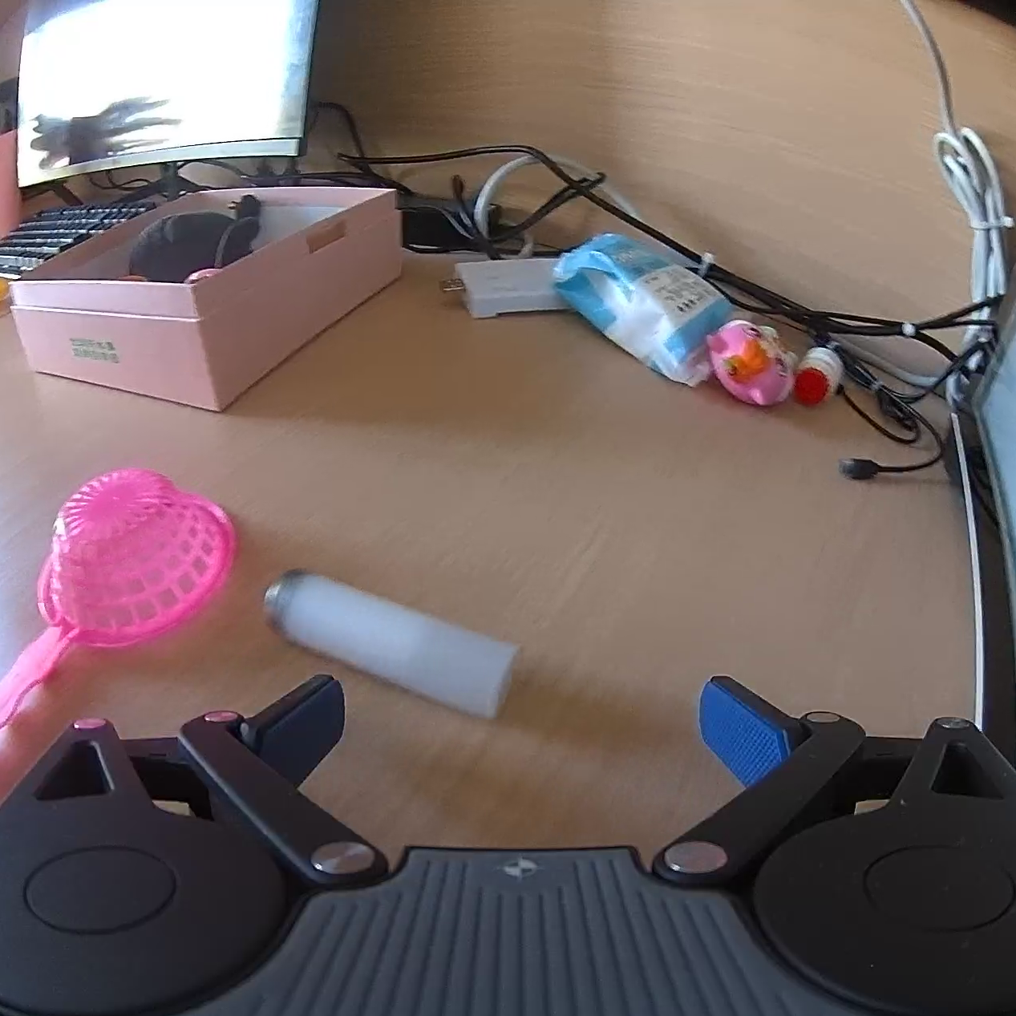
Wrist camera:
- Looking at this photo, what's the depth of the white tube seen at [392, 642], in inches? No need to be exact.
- about 6 inches
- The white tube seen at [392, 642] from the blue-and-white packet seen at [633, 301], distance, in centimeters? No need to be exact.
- about 24 centimeters
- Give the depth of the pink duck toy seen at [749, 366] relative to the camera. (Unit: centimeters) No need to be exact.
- about 28 centimeters
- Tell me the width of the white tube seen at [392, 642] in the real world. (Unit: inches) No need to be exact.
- about 1 inch
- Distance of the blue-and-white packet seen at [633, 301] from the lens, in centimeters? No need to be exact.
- about 31 centimeters
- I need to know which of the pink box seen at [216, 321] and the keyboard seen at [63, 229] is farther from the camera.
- the keyboard
